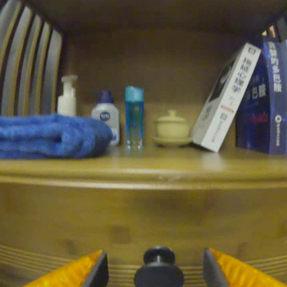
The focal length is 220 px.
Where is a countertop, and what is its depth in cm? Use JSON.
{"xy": [155, 168], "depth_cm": 20.0}
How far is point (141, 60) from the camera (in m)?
0.50
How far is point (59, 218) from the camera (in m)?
0.18
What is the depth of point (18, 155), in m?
0.24
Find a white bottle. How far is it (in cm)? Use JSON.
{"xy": [106, 114], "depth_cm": 45.5}
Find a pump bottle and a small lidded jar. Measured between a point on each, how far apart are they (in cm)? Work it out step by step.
Pump bottle: at (67, 96), depth ≈ 44.3 cm
Small lidded jar: at (172, 127), depth ≈ 42.4 cm
Difference across the image ≈ 25.1 cm
Depth difference = 44.3 - 42.4 = 1.9 cm
Straight-line distance = sqrt(difference across the image^2 + depth difference^2) = sqrt(25.1^2 + 1.9^2) = 25.2 cm
